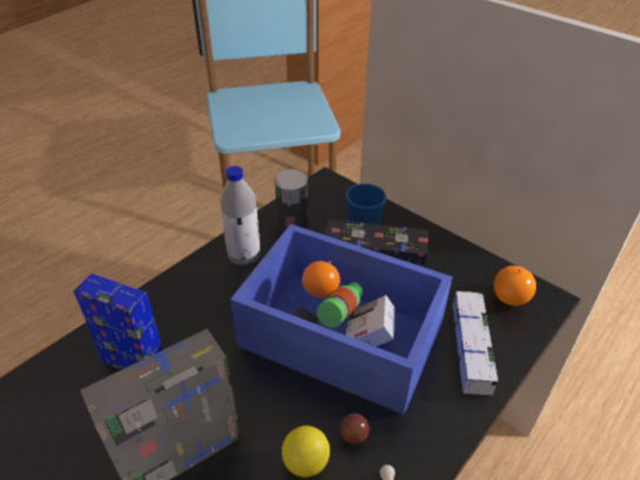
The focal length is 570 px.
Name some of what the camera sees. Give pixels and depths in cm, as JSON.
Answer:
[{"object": "can", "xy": [292, 199], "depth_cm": 112.4}, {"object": "box", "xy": [474, 344], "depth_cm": 93.0}, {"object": "cup", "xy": [365, 199], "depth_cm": 118.6}]

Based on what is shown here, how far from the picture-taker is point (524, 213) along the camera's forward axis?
1245mm

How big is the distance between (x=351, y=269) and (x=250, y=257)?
21.8cm

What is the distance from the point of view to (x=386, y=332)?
858 millimetres

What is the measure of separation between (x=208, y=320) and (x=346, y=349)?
297 mm

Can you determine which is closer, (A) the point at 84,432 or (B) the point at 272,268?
(A) the point at 84,432

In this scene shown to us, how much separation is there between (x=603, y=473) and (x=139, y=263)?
5.461 ft

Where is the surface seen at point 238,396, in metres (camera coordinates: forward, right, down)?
(0.903, -0.128, 0.247)

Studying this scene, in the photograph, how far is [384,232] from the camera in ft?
3.538

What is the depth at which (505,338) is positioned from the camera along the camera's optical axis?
989 mm

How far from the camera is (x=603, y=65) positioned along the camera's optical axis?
0.975 m

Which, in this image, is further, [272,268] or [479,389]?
[272,268]

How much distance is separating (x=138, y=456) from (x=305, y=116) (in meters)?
1.516

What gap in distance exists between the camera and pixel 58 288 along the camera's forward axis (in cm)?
204.9

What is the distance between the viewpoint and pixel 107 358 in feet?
3.064

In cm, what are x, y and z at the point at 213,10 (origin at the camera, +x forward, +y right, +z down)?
(198.5, -36.9, -80.1)

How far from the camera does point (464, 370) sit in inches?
35.90

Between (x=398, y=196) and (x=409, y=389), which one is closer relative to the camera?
(x=409, y=389)
